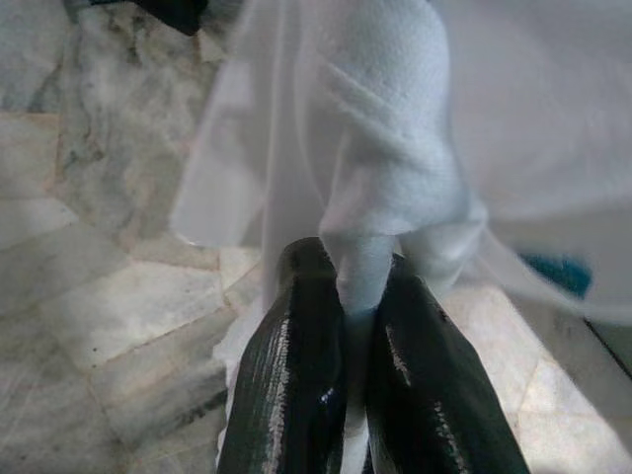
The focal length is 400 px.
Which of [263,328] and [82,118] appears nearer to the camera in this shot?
[263,328]

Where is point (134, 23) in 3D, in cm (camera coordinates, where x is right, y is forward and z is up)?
(-45.5, 98.2, 53.1)

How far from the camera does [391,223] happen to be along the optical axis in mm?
62

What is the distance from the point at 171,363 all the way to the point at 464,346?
738 mm

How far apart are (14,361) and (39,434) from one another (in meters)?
0.129

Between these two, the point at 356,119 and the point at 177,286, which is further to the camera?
the point at 177,286

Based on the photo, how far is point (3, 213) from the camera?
773 mm

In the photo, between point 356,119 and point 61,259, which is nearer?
point 356,119

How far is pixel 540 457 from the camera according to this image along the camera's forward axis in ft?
2.692

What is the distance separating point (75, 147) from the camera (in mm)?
828

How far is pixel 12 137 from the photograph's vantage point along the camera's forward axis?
31.95 inches

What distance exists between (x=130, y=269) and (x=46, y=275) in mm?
151

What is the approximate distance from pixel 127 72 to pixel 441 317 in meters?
1.047

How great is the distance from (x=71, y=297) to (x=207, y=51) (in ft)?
2.176

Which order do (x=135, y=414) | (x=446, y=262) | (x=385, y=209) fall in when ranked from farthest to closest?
(x=135, y=414) > (x=446, y=262) > (x=385, y=209)

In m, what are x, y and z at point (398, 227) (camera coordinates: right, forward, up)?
(0.013, 0.063, 0.001)

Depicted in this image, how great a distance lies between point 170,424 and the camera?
67.3cm

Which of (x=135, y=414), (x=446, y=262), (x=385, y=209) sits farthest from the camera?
(x=135, y=414)

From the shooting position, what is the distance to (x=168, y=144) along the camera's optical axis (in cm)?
86.8

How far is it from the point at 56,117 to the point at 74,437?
2.087 feet

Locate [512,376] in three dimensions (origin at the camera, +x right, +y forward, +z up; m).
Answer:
(0.428, 0.869, -0.309)

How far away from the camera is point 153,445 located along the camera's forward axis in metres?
0.656

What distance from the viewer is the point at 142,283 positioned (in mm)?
752
